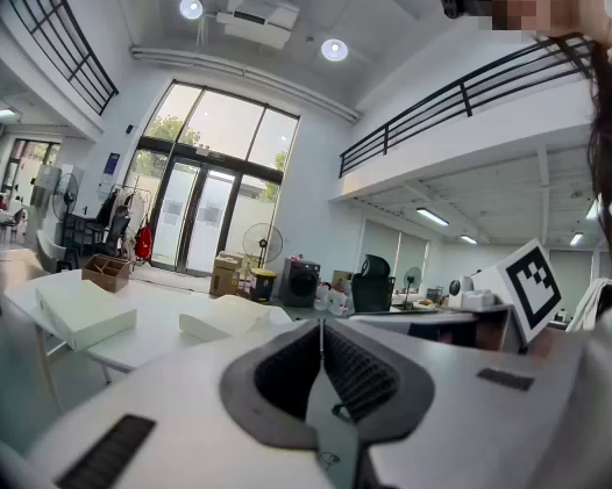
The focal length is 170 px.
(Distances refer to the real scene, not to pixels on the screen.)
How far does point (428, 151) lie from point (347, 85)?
3610mm

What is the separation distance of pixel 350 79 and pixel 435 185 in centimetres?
351.2

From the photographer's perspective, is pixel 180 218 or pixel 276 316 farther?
pixel 180 218

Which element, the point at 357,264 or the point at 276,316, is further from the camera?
the point at 357,264

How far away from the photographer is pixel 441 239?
5780mm

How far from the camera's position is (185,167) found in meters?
3.20

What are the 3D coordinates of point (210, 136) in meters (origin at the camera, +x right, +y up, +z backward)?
(-2.218, 2.412, -3.309)

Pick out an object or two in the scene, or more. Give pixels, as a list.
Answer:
- boxes [84,309]

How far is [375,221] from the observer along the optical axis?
4.64 meters

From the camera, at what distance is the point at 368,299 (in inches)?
42.76

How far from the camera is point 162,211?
3.10 meters

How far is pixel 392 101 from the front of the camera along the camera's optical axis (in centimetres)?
264.4

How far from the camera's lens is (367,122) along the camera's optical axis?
344.1cm

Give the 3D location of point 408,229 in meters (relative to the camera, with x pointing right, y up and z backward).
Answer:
(3.338, 0.467, -5.112)

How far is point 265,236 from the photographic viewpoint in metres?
3.64

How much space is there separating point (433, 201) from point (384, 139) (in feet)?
4.77

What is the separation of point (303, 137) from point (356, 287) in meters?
4.00

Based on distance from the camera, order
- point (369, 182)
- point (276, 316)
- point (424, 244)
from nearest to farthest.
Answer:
point (276, 316), point (369, 182), point (424, 244)
